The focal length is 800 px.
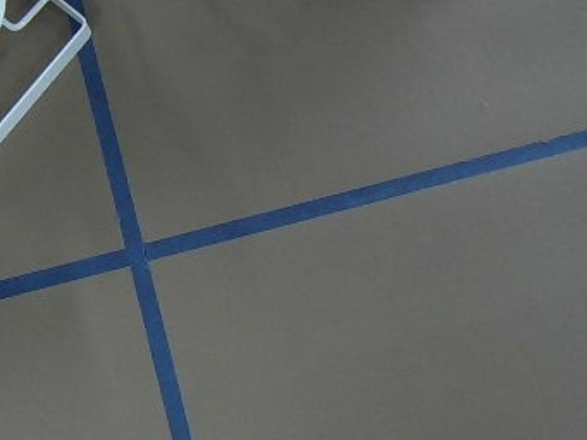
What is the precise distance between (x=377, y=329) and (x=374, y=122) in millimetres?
114

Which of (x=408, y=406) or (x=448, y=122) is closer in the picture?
(x=408, y=406)

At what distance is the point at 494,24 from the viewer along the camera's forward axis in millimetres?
458

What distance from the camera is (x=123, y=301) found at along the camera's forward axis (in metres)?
0.42

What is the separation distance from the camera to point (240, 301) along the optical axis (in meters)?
0.43

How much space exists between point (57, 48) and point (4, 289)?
0.441ft

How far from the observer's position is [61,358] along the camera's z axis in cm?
41.6

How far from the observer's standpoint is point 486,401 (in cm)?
42.3

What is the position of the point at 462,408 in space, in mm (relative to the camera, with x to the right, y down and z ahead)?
(89, 100, 422)

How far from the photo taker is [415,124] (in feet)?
1.47

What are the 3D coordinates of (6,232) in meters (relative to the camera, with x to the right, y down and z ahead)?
(-0.153, 0.007, 0.426)

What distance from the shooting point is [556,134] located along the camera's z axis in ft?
1.48

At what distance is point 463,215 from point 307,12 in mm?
143

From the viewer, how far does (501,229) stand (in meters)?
0.44

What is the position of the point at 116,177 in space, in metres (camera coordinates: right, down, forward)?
(-0.096, -0.023, 0.433)

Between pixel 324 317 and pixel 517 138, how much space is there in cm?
14.7

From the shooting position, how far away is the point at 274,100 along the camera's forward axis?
17.52 inches

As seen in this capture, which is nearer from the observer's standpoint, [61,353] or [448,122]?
[61,353]

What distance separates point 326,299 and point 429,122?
0.11m

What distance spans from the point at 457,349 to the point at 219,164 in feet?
0.53
